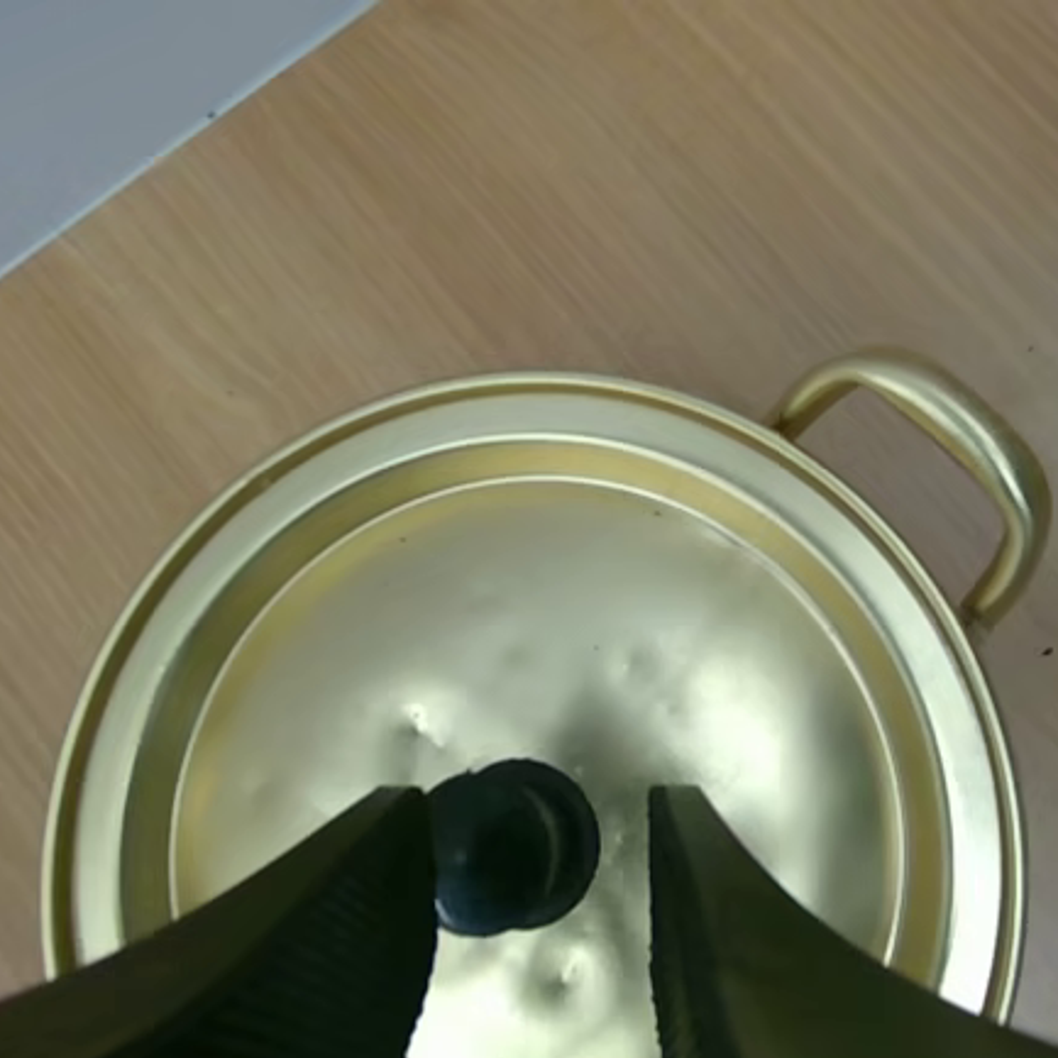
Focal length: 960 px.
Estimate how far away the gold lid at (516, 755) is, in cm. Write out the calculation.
True span ≈ 16.8 cm
Opposite edges: (60, 759), (1008, 751)
Apparent span = √((1008 - 60)² + (759 - 751)²) = 948 px
Distance from the camera = focal length · true span / apparent span = 960 · 16.8 / 948 = 17.0 cm
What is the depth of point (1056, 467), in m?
0.24
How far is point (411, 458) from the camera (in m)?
0.18
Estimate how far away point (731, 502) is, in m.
0.18
